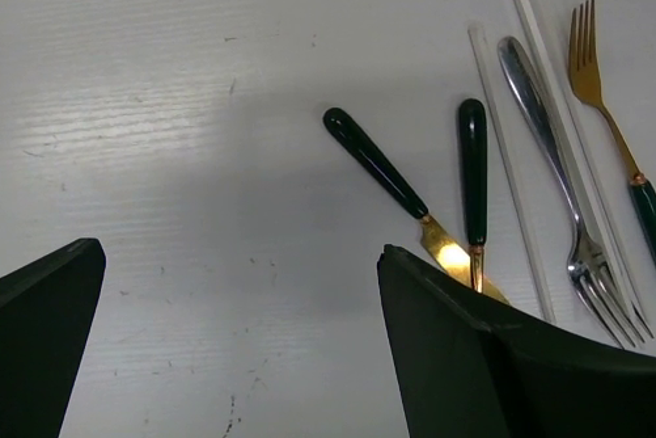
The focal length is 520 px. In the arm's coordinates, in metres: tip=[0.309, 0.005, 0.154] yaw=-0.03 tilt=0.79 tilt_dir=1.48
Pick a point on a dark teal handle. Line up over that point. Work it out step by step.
Dark teal handle: pixel (346, 131)
Where the gripper would land: (233, 202)
Gap right in the image ≈ 0.062 m
Gap up in the image ≈ 0.041 m
Image right, in the arm's axes = (cos(yaw), sin(yaw)) = (cos(-0.03), sin(-0.03)) = (1.000, -0.030)
Image up, in the arm's axes = (-sin(yaw), cos(yaw)) = (0.030, 1.000)
Move = gap right * image right + gap up * image up = 0.062 * (1.000, -0.030) + 0.041 * (0.030, 1.000) = (0.063, 0.039) m
Target = tip + move = (0.309, 0.005) + (0.063, 0.039) = (0.372, 0.044) m
Length of the move = sqrt(0.063^2 + 0.039^2) = 0.074 m
Lined up already (within 0.02 m)? 0.074 >= 0.02, so no
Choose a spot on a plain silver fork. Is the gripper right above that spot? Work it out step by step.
Plain silver fork: pixel (588, 269)
Where the gripper would land: (233, 202)
Gap right in the image ≈ 0.214 m
Gap up in the image ≈ -0.040 m
Image right, in the arm's axes = (cos(yaw), sin(yaw)) = (cos(-0.03), sin(-0.03)) = (1.000, -0.030)
Image up, in the arm's axes = (-sin(yaw), cos(yaw)) = (0.030, 1.000)
Move = gap right * image right + gap up * image up = 0.214 * (1.000, -0.030) + (-0.040) * (0.030, 1.000) = (0.213, -0.046) m
Target = tip + move = (0.309, 0.005) + (0.213, -0.046) = (0.522, -0.041) m
Length of the move = sqrt(0.213^2 + (-0.046)^2) = 0.218 m
Lined up (within 0.02 m)? 0.218 >= 0.02, so no
